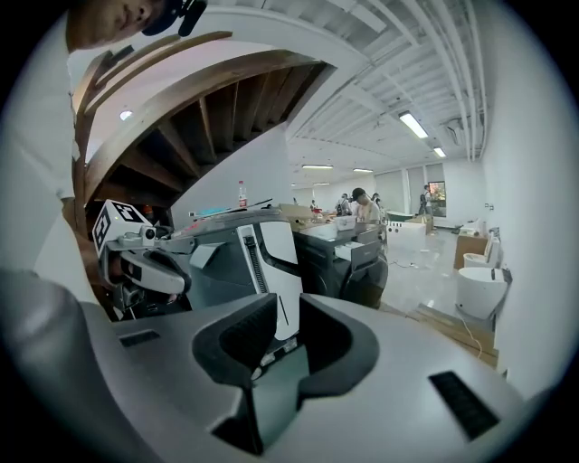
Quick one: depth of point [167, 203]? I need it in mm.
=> 1370 mm
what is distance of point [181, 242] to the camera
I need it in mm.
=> 465 mm
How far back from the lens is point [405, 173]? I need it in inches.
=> 160.9 in
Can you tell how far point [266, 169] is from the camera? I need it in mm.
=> 1956 mm
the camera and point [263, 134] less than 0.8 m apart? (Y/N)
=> N
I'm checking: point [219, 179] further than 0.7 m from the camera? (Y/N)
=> Y
